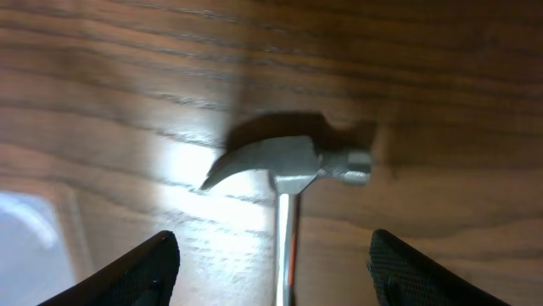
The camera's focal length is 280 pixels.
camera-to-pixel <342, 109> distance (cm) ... 11.1
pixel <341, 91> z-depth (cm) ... 10.8
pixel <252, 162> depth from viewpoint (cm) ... 10.9
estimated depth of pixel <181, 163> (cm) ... 12.7
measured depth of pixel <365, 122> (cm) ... 11.3
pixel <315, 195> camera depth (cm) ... 12.8
